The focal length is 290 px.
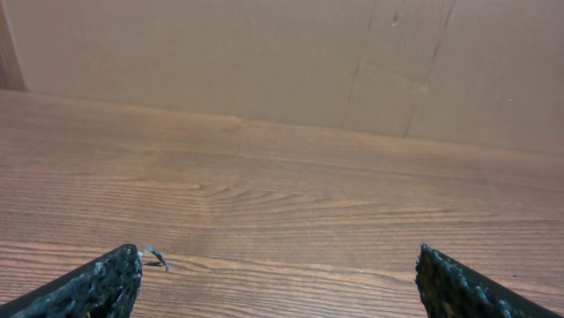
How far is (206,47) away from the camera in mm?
553

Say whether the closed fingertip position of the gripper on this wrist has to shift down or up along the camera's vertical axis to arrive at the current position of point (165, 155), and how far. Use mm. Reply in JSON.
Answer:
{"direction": "up", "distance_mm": 41}

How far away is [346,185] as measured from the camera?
1.448 ft

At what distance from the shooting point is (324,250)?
32.3cm

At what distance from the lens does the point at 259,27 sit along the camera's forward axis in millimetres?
537

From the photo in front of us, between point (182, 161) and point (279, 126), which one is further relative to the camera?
point (279, 126)

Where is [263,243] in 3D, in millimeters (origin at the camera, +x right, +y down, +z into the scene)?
(-22, 94, 320)

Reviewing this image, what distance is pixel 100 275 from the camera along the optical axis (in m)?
0.074

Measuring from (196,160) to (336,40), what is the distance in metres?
0.345

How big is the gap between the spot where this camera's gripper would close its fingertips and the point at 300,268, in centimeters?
21.8

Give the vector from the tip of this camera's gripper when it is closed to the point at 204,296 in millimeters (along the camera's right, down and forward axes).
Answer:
(-70, 90, 162)

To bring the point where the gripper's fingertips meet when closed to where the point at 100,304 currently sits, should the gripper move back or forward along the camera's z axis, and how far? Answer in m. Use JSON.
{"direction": "back", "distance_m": 0.019}

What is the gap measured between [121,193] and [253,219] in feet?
0.560

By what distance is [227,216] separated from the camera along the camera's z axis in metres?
0.348

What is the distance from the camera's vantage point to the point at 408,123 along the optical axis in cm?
63.1

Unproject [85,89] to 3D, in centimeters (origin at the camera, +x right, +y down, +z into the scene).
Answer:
(-41.2, -14.5, 59.0)

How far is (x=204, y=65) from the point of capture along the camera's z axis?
0.569m

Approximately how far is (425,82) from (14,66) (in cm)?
83.2

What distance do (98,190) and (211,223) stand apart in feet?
0.510

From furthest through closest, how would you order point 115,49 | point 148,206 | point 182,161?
point 115,49 → point 182,161 → point 148,206

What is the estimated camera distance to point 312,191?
0.418m

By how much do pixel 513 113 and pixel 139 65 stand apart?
79.7 centimetres

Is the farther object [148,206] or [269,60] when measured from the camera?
[269,60]

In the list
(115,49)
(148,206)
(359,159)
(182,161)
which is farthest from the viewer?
(115,49)

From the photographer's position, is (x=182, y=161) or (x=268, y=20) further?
(x=268, y=20)

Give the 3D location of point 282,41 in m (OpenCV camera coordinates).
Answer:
(-0.001, -0.226, 0.548)

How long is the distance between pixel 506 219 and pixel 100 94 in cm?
76.7
